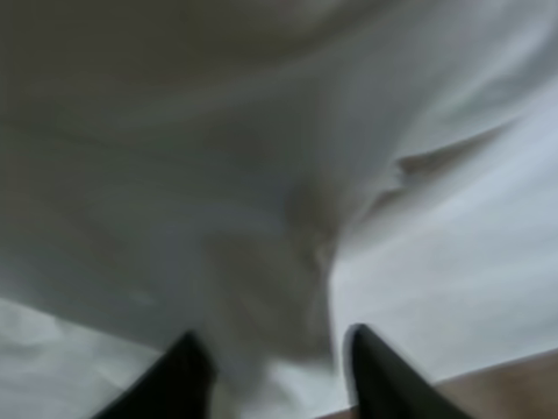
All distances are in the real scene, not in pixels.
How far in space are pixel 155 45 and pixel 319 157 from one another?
0.176 feet

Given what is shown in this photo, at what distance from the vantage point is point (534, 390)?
15.4 centimetres

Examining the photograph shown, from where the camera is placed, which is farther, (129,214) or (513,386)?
(513,386)

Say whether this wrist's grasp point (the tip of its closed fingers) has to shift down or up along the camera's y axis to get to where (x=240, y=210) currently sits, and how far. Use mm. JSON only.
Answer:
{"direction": "up", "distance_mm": 34}

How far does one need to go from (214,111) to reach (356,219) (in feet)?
0.176

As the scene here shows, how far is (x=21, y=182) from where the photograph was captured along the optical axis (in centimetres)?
11.7

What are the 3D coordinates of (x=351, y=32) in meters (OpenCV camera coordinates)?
(0.019, -0.046, 0.097)

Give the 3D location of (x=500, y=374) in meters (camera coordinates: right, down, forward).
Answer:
(0.089, 0.066, 0.150)

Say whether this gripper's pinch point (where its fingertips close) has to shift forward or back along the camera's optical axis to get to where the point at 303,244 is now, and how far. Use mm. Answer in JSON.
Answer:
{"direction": "forward", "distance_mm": 27}

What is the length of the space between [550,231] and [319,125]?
3.28 inches

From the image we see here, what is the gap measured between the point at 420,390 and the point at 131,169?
0.096 metres

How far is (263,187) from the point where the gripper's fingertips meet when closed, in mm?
45

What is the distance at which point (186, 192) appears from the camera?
0.386 ft

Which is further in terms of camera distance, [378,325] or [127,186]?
[378,325]

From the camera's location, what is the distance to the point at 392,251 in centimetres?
12.5

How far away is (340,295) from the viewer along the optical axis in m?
0.132

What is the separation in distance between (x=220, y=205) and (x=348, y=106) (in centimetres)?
4.9

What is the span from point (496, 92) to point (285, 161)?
0.201 feet

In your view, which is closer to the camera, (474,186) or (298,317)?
(474,186)

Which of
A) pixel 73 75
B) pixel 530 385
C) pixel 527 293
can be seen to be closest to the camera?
pixel 73 75

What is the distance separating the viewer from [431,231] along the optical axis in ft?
0.398

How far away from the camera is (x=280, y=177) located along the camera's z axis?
11.4 cm

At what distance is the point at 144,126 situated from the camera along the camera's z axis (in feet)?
0.357

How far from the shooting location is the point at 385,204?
11.7 cm

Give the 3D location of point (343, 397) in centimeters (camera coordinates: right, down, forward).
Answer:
(2.7, 7.8, 15.6)

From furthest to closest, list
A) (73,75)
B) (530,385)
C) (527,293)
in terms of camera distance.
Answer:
(530,385), (527,293), (73,75)

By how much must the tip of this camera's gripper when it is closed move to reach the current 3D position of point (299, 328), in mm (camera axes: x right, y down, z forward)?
(8, 10, 43)
